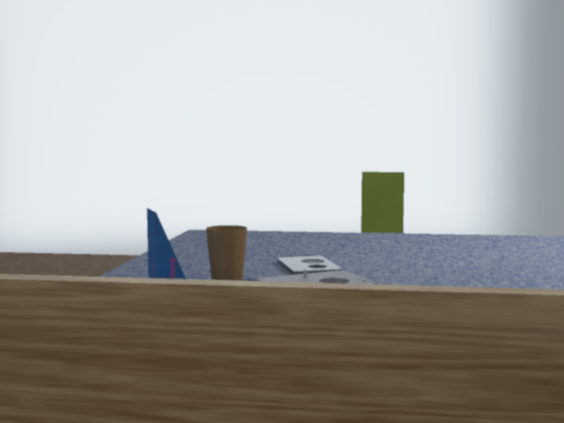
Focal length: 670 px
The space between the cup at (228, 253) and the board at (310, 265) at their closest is 115 millimetres.
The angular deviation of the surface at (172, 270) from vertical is 0°.
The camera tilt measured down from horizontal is 7°.
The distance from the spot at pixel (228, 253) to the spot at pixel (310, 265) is 228 millimetres.
